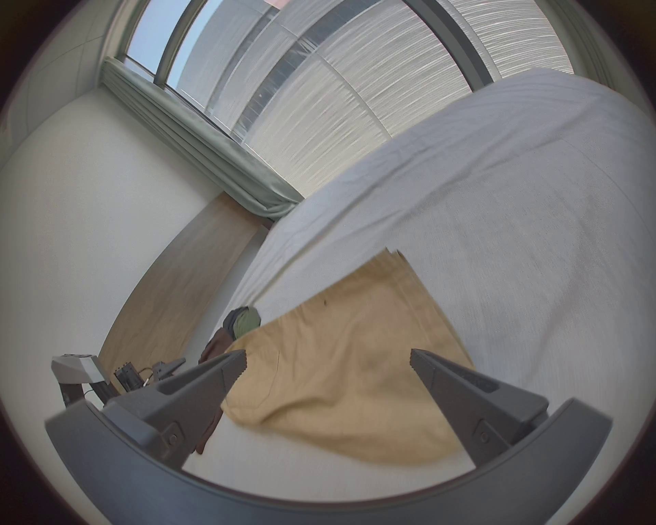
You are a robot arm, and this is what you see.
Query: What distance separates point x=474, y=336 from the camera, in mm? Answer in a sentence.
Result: Point x=474, y=336 sits 129 mm from the camera.
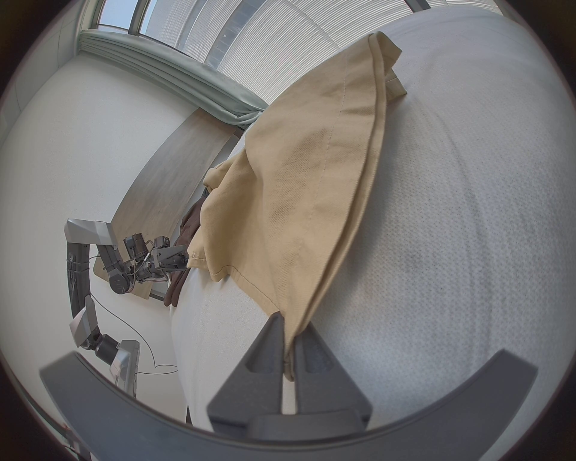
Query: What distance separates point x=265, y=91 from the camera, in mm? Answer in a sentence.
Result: Point x=265, y=91 sits 970 mm from the camera.
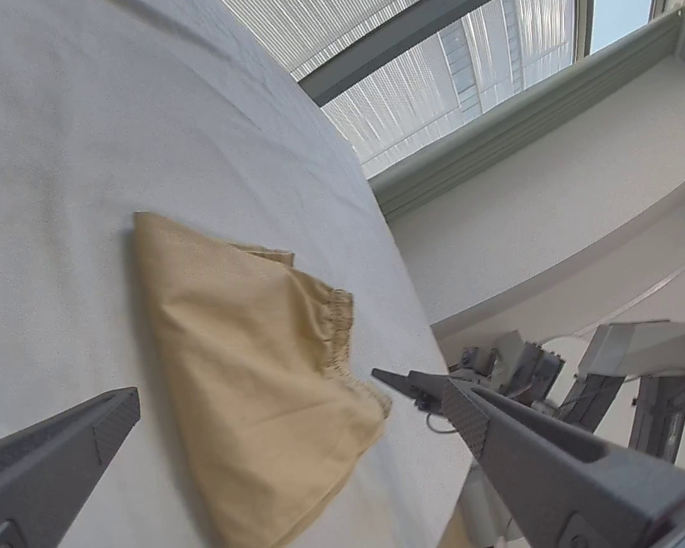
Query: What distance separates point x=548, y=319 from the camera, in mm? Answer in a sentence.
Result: Point x=548, y=319 sits 2283 mm from the camera.
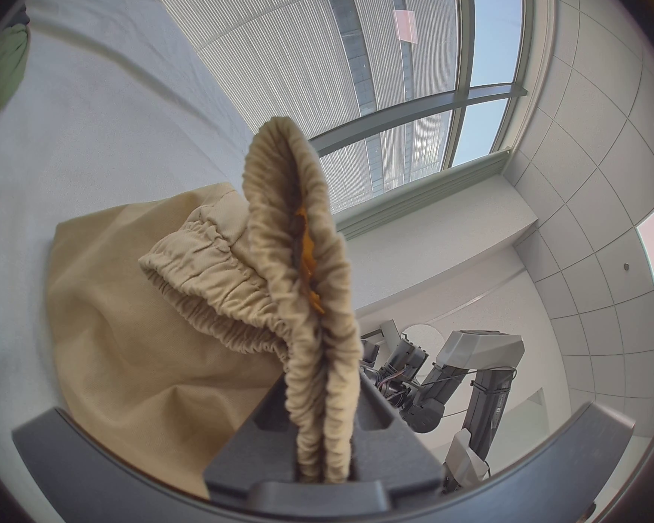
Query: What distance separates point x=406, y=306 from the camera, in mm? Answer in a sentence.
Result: Point x=406, y=306 sits 2397 mm from the camera.
